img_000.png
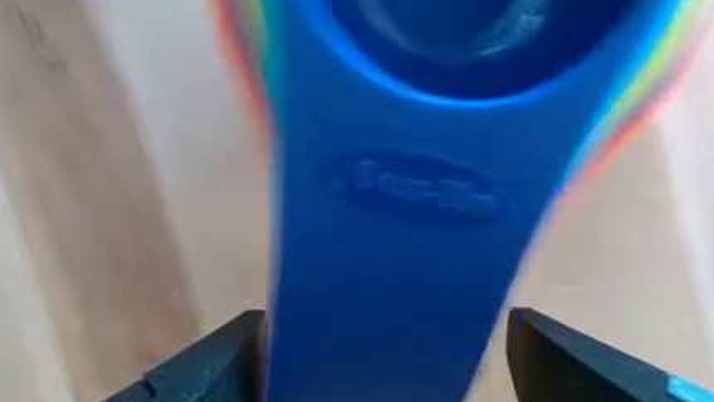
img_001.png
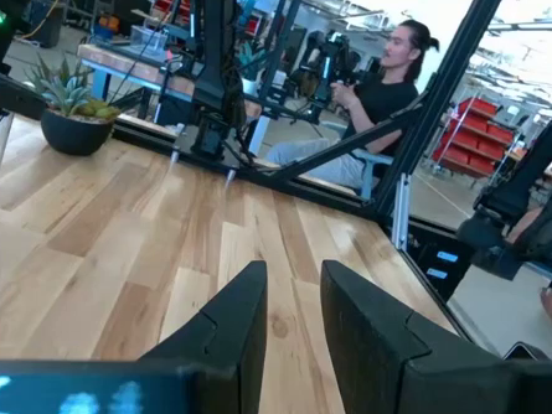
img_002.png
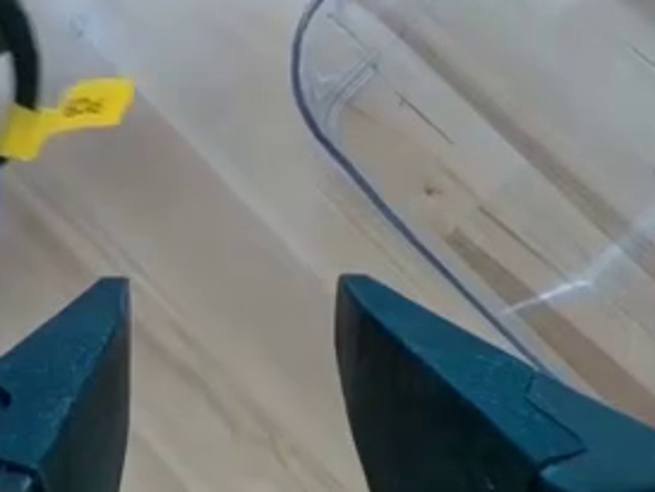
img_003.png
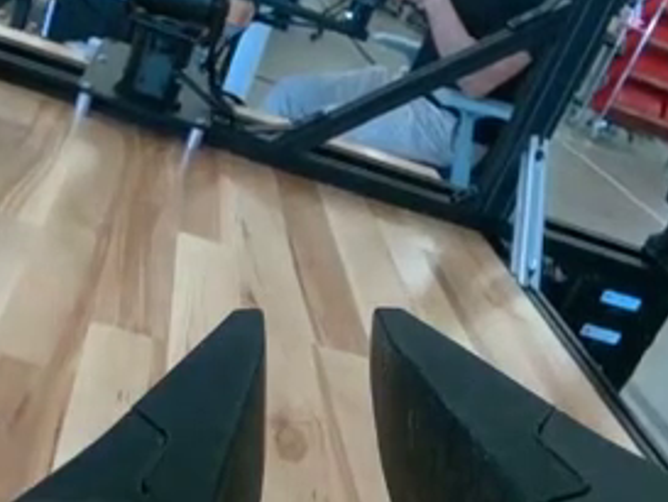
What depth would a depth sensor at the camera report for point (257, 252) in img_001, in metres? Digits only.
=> 0.520
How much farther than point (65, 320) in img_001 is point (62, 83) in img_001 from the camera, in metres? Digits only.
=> 0.253
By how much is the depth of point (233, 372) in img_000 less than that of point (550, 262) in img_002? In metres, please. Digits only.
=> 0.234
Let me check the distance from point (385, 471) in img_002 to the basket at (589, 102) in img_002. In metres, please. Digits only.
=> 0.253
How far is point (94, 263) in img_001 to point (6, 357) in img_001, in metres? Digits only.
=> 0.130
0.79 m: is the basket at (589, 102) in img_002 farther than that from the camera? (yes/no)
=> no
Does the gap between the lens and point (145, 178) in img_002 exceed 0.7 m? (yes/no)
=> no
